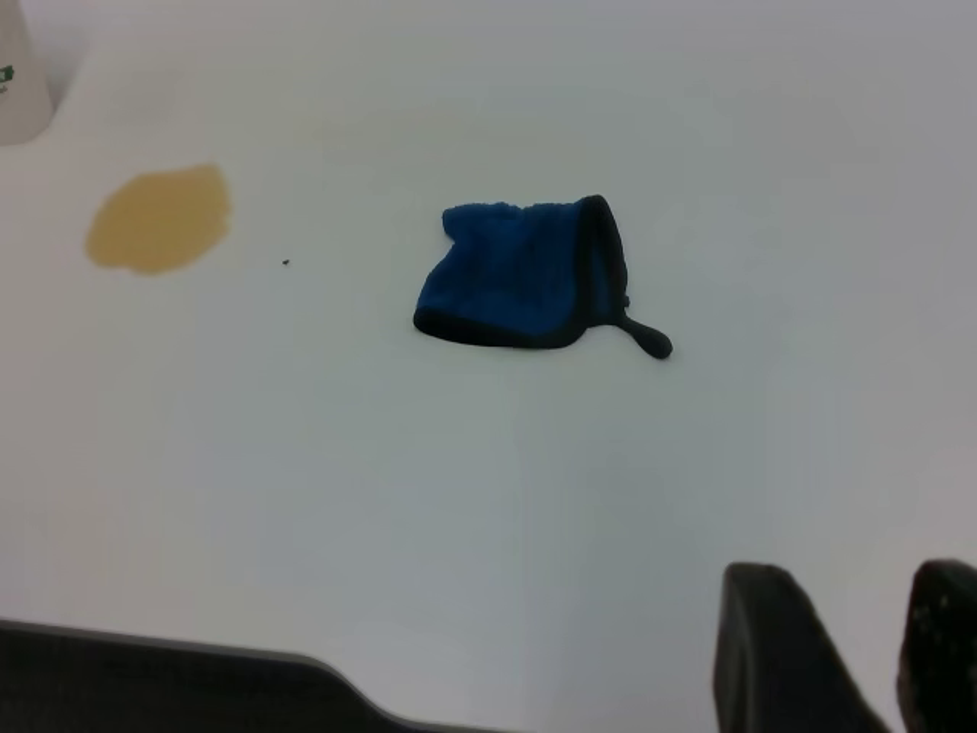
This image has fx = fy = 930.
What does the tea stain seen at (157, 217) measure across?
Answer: I'd estimate 9.2cm.
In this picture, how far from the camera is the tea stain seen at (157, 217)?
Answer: The tea stain seen at (157, 217) sits about 61.3cm away.
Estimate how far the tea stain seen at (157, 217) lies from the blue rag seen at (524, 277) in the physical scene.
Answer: Estimated: 24.5cm.
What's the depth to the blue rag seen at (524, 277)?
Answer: The depth is 58.0cm.
